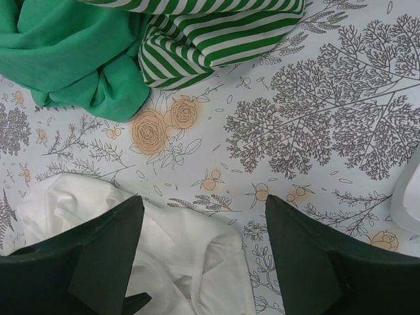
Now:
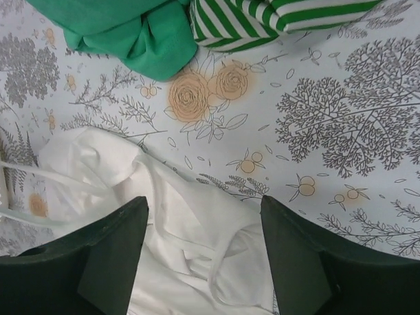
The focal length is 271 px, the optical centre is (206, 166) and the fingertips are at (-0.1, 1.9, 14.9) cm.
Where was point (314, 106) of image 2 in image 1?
[254, 123]
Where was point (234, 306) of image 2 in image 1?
out of view
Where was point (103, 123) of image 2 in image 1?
[76, 168]
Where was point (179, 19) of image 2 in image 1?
[130, 68]
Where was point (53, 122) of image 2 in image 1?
[28, 175]
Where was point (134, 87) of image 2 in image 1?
[100, 131]
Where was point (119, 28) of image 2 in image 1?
[80, 82]
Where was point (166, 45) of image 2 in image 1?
[121, 90]
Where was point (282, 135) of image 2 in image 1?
[233, 151]
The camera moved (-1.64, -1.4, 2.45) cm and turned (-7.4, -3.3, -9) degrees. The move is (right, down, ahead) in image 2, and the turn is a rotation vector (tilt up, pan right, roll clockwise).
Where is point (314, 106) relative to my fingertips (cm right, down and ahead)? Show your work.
Match in image 1: (254, 123)
Lens distortion: small
With the camera's turn undone = (254, 123) rotated by (7.4, 3.3, 9) degrees = (281, 95)
Parallax in x = 281 − 314 = -33 px
Pixels from centre = 281 − 206 = 75 px
Depth = (focal length × move right − pixels from centre × move ahead) ÷ parallax = (271 × (-1.64) − 75 × 2.45) ÷ (-33) = (-444.44 − 183.75) ÷ (-33) = -628.19 ÷ (-33) = 19.0 cm
Right of the camera = (x − centre x) × depth ÷ focal length = (314 − 206) × 19.0 ÷ 271 = 7.6 cm
Down from the camera = (y − centre y) × depth ÷ focal length = (106 − 166) × 19.0 ÷ 271 = -4.2 cm
Offset = (right, down, depth) − fingertips = (7.6, -4.2, 19.0) − (-0.1, 1.9, 14.9) = (7.7, -6.1, 4.1) cm
Between the fingers? no
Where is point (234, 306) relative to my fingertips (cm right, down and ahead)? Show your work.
Match in image 1: out of view, so can't triangulate
Depth ≈ 24.7 cm
Right of the camera = (x − centre x) × depth ÷ focal length = (234 − 206) × 24.7 ÷ 271 = 2.6 cm
Down from the camera = (y − centre y) × depth ÷ focal length = (306 − 166) × 24.7 ÷ 271 = 12.8 cm
Offset = (right, down, depth) − fingertips = (2.6, 12.8, 24.7) − (-0.1, 1.9, 14.9) = (2.7, 10.9, 9.8) cm
Between the fingers? no
